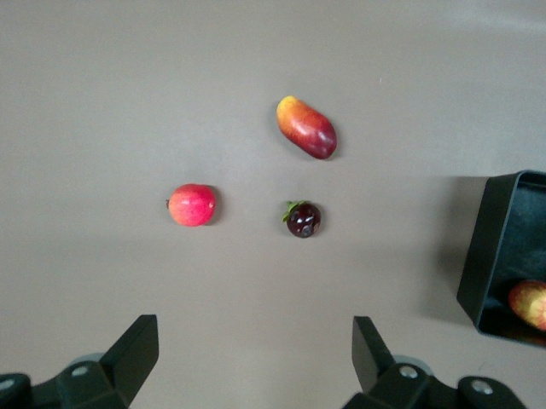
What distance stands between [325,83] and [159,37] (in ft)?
1.039

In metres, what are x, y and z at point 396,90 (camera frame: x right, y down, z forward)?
(0.201, -0.196, 0.549)

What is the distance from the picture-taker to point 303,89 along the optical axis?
1.876 feet

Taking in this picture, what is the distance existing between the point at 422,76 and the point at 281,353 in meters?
0.554

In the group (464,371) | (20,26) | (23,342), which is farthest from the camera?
(23,342)

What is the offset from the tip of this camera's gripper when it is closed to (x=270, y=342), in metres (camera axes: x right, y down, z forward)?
(0.001, 0.197, 0.468)

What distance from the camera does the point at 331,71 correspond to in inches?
22.10

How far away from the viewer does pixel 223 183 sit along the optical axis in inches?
24.08

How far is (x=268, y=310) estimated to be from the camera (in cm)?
62.6

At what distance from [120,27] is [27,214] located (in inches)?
16.65

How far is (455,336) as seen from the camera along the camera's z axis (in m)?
0.580

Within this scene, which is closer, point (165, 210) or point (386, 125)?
point (386, 125)

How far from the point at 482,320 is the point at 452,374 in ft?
0.450

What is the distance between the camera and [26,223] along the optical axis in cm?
68.5

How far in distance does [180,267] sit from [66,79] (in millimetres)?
426

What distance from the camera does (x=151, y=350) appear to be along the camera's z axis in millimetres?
144

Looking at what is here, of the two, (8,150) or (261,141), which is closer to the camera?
(261,141)

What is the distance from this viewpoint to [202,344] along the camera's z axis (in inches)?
25.81

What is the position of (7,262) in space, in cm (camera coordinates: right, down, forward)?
(-57.5, 11.7, 70.2)

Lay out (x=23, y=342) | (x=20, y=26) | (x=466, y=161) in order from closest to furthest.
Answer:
(x=466, y=161)
(x=20, y=26)
(x=23, y=342)

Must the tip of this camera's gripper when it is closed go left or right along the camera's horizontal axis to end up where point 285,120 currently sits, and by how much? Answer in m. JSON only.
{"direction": "right", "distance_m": 0.026}

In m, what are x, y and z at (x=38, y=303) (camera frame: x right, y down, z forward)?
(-0.508, 0.205, 0.702)

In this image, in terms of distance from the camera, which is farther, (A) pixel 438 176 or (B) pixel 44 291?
(B) pixel 44 291

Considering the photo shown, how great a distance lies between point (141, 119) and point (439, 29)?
54.1cm

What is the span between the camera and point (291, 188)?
59.4 cm

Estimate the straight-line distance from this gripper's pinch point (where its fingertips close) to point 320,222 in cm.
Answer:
40.5

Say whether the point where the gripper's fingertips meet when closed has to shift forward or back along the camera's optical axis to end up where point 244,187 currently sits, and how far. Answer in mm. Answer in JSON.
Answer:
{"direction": "forward", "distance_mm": 442}
